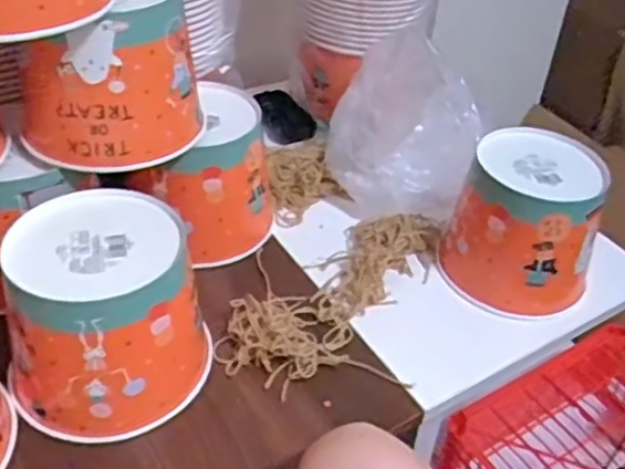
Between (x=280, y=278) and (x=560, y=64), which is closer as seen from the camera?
(x=280, y=278)

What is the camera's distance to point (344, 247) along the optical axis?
753 mm

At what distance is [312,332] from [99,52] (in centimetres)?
31.0

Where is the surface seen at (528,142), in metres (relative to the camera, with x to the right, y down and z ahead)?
(0.225, -0.096, 0.706)

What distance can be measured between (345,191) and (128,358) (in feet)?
1.141

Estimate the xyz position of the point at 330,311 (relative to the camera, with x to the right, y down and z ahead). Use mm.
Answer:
(18, 74, 679)

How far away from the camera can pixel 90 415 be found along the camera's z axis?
1.819 feet

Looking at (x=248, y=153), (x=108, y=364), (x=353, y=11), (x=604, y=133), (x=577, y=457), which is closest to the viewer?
(x=108, y=364)

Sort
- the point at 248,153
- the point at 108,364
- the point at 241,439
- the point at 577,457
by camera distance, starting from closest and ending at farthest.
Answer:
the point at 108,364 → the point at 241,439 → the point at 248,153 → the point at 577,457

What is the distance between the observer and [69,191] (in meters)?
0.615

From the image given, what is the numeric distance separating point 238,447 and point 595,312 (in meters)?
0.409

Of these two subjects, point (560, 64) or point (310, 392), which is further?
point (560, 64)

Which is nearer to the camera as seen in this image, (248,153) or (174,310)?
(174,310)

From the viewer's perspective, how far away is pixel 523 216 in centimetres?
63.9

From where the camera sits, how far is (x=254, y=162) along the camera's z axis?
69.4 cm

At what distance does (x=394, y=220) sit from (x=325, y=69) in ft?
0.832

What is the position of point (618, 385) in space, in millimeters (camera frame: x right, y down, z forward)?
(487, 240, 1089)

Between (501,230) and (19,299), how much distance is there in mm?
421

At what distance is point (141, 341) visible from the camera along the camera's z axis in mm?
529

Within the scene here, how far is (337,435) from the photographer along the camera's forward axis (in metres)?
0.489

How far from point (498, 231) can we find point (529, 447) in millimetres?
401

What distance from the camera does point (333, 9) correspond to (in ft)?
2.715

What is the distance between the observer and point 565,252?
26.07 inches
